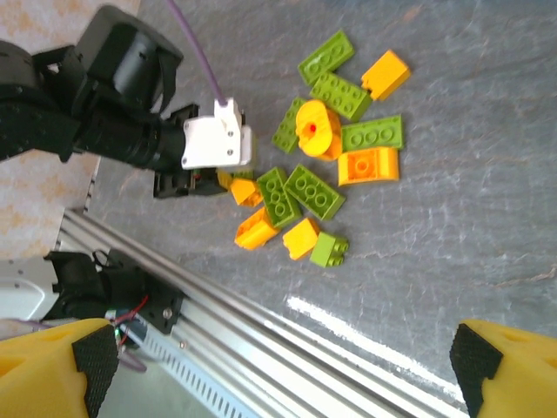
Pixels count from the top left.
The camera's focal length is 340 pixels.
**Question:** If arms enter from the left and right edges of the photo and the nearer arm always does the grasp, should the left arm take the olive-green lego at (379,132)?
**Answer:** No.

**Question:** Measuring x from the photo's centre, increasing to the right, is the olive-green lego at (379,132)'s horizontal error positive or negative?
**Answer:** Positive.

